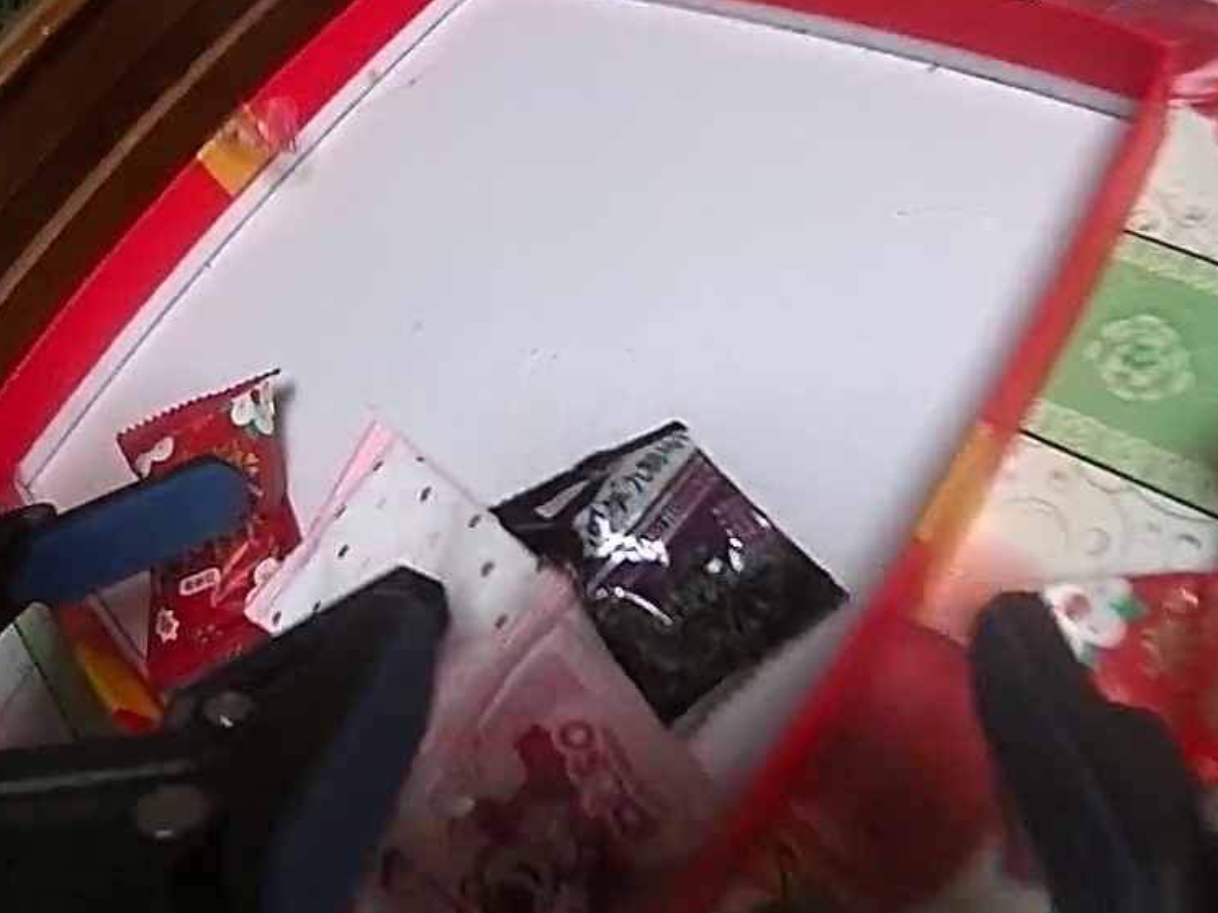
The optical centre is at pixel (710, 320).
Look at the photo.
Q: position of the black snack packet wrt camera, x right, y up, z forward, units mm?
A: (-1, -43, 183)
